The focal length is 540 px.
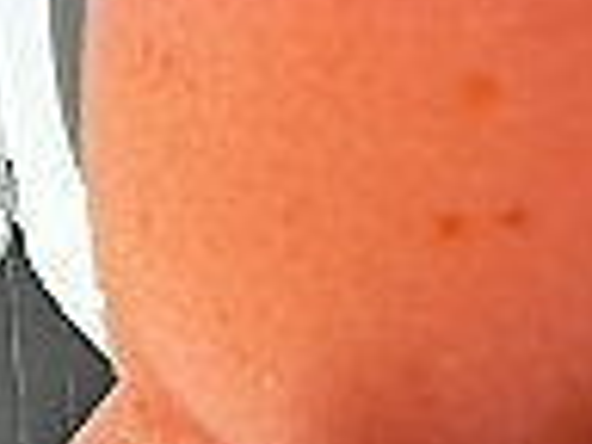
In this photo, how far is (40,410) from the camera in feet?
2.71

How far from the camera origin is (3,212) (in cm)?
38.0

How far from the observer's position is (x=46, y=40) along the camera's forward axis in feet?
1.06

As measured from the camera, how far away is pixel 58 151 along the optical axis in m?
0.34

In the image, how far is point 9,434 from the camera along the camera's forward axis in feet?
2.61

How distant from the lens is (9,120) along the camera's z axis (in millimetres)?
358

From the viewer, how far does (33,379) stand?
79.7cm

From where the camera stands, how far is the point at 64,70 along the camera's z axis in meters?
0.33

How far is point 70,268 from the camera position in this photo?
35.3 centimetres
